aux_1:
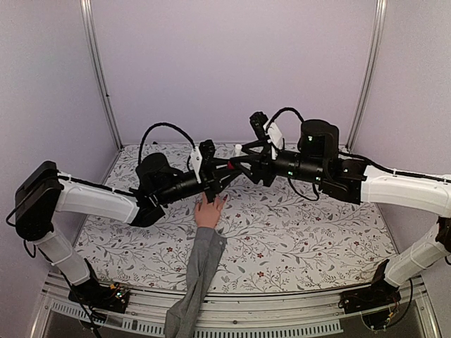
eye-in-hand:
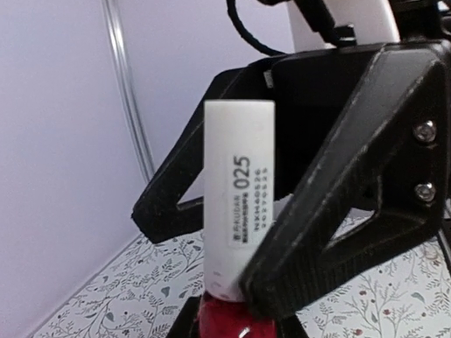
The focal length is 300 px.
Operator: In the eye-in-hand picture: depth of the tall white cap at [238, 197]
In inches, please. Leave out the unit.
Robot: 2.3
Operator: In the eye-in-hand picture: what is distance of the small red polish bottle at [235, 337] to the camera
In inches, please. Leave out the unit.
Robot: 2.4
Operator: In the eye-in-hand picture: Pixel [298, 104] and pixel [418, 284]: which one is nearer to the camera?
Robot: pixel [298, 104]
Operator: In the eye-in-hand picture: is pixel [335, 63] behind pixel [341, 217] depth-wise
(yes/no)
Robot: yes
